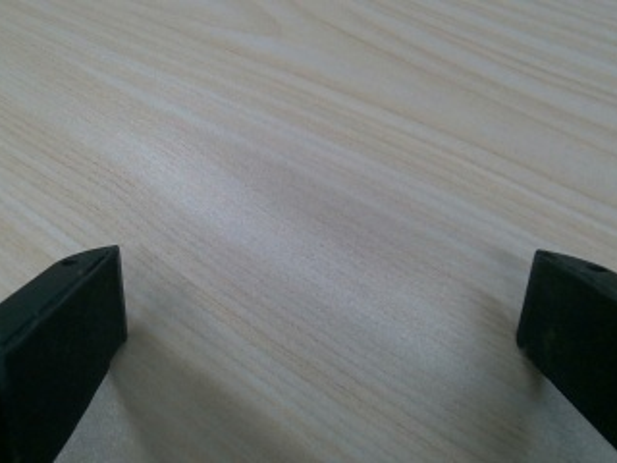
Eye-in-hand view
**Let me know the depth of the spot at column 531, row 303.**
approximately 3.3 inches

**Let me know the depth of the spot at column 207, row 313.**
approximately 3.9 inches

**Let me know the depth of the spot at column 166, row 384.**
approximately 3.6 inches

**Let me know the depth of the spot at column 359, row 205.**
approximately 4.6 inches

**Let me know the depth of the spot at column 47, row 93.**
approximately 5.0 inches

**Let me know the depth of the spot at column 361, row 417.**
approximately 3.6 inches

